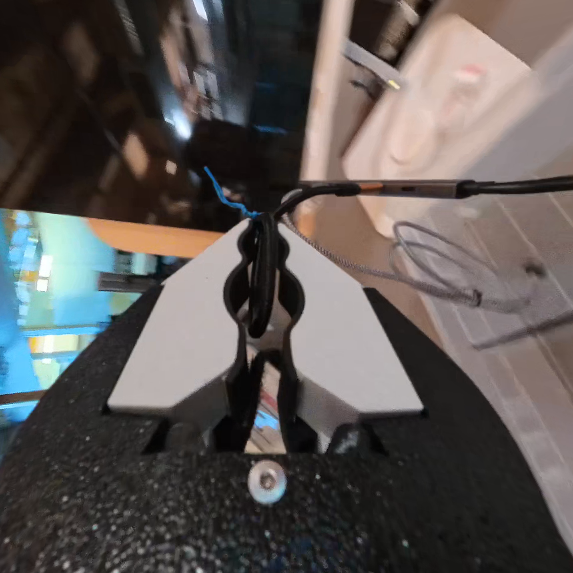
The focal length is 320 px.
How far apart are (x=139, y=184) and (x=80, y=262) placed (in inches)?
208.89

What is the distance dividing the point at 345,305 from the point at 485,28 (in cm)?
41.2

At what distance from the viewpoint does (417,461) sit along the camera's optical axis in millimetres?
60

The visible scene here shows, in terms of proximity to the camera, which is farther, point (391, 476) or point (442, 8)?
point (442, 8)

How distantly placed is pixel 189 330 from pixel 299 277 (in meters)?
0.037

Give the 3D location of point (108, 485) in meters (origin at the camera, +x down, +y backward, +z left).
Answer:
(0.030, -0.050, 0.027)

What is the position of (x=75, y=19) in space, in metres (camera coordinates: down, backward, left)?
(-0.227, -0.242, 0.180)

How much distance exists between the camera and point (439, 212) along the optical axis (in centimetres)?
38.4

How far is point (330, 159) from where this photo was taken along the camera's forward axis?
21.71 inches

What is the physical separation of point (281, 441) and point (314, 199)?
0.433 metres

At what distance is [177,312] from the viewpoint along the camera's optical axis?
0.085m

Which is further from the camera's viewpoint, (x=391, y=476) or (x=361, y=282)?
(x=361, y=282)

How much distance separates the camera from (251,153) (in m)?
0.308

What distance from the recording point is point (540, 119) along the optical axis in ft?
0.886

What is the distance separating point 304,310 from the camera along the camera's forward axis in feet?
0.291

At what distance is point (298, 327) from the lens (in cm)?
8.4

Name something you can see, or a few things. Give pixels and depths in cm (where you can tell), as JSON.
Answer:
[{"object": "grey braided cable", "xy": [432, 272]}, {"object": "clear plastic bin", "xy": [565, 314]}, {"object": "thin blue twist wire", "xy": [221, 195]}, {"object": "slim grey hub", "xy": [407, 188], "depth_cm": 15.7}]
